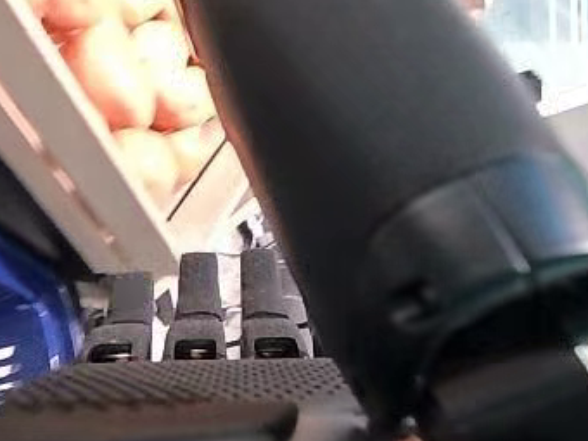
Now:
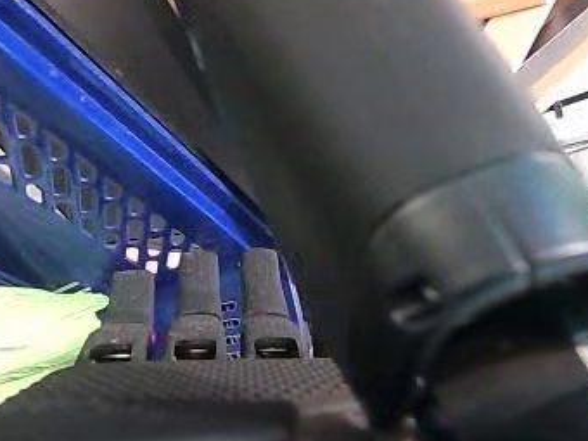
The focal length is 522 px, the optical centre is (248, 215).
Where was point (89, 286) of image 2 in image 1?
out of view
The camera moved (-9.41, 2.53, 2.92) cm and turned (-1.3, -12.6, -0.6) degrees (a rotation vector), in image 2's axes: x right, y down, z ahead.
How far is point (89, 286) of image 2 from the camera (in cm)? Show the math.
Same point in image 1: out of view, so can't triangulate
Depth: about 50.1 cm
